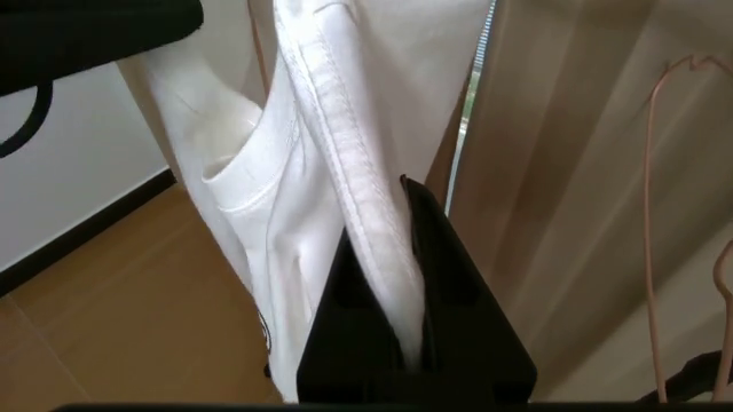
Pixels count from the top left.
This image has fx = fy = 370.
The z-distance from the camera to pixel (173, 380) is 117.1 cm.
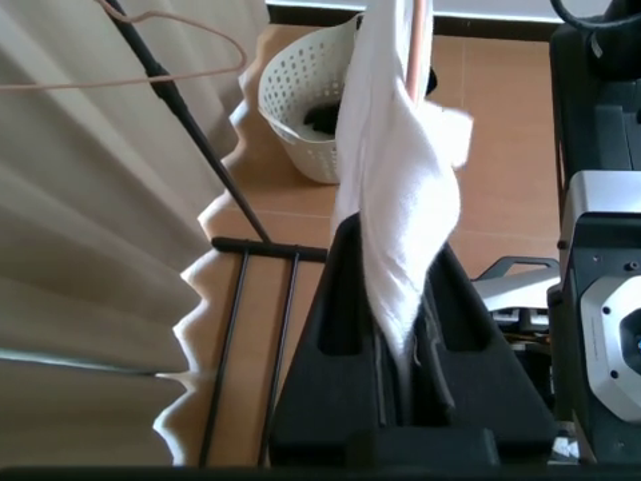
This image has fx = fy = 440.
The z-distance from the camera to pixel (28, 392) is 73.5 cm.
